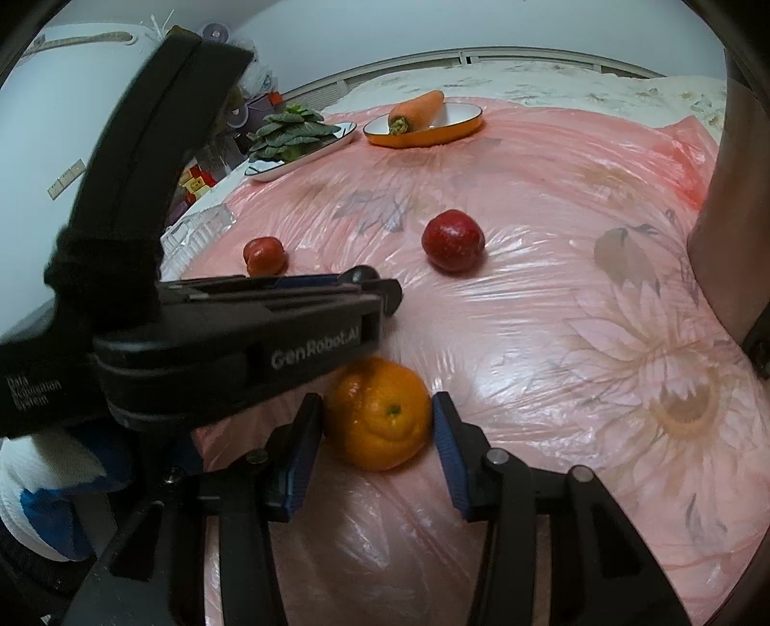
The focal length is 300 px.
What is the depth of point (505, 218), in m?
0.173
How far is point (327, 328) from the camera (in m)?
0.075
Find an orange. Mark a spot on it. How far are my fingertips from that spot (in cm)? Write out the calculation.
Where the fingertips would meet: pixel (379, 404), depth ~ 12.9 cm
Orange: pixel (378, 422), depth ~ 9.6 cm
Ahead = object depth - fingertip depth = 9.6 - 12.9 = -3.3 cm
Right of the fingertips ~ -0.1 cm
Down from the fingertips ~ -0.3 cm
Distance = sqrt(ahead**2 + right**2 + down**2) = sqrt((-3.3)**2 + (-0.1)**2 + (-0.3)**2) = 3.3 cm
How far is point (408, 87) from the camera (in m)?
0.618
